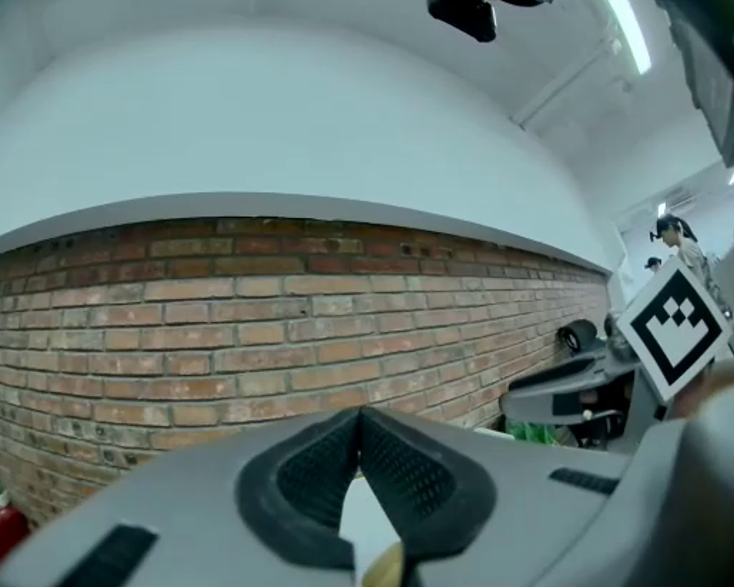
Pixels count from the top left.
Q: How much more depth does the point at 204,245 have than the point at 399,448 (mm)? Format: JSON
A: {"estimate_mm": 380}
Q: How much more depth does the point at 214,432 have than the point at 307,429 (mm)? Format: JSON
A: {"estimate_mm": 275}
Q: How much more depth does the point at 548,227 have than the point at 459,161 (mm)? Format: JSON
A: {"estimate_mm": 214}
Q: camera to the point at 358,435 distance pls
Measure in mm. Format: JSON
A: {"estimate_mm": 99}
Q: How far do you reckon the point at 204,245 is from the point at 548,227 (mm)? Format: JSON
A: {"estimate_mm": 1473}
Q: How far is the point at 214,432 located from the point at 399,448 (mm)? Format: JSON
A: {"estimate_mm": 506}
